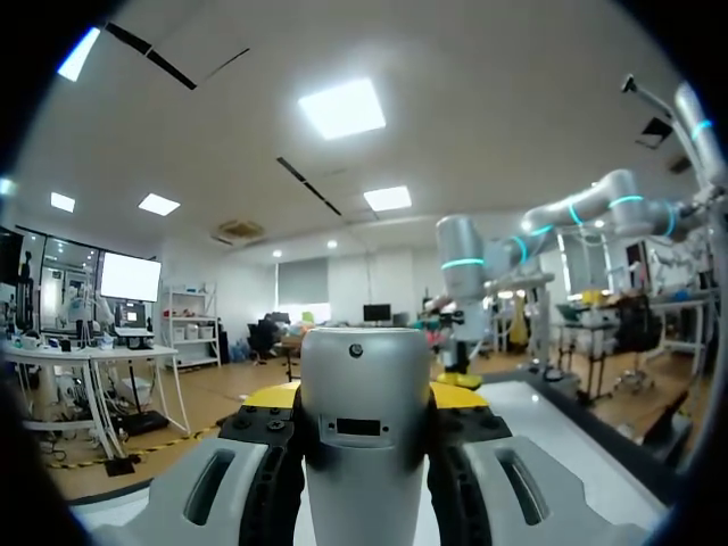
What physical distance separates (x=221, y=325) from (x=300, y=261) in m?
2.431

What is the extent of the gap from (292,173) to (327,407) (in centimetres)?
290.7

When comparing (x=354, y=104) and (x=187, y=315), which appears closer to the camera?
(x=354, y=104)

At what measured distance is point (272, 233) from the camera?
4340 mm

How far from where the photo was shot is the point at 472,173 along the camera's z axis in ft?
8.865

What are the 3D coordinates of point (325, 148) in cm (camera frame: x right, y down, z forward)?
(-45.0, -136.9, 218.3)

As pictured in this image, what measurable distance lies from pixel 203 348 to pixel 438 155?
17.032ft

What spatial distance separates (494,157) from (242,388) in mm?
4394

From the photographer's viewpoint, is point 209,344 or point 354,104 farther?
point 209,344

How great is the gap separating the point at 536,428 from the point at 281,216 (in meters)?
4.014

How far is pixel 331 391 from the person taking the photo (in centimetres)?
7.4

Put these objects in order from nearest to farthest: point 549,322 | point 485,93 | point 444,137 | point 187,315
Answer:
point 485,93, point 549,322, point 444,137, point 187,315

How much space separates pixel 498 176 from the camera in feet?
8.843

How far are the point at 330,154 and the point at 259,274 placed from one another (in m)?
4.257

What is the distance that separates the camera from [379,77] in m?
1.341

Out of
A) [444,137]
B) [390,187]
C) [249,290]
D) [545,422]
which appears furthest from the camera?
[249,290]

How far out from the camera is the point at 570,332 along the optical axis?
7.143ft

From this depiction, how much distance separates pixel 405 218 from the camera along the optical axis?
4.069m

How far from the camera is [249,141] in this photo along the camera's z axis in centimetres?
185.7

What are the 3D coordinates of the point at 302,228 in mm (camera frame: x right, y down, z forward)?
(-1249, -988, 4264)

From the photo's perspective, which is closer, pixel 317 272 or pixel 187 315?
pixel 187 315

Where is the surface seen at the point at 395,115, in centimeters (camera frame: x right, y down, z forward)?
(22.8, -148.2, 177.4)

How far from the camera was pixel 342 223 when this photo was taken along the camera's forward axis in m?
4.227
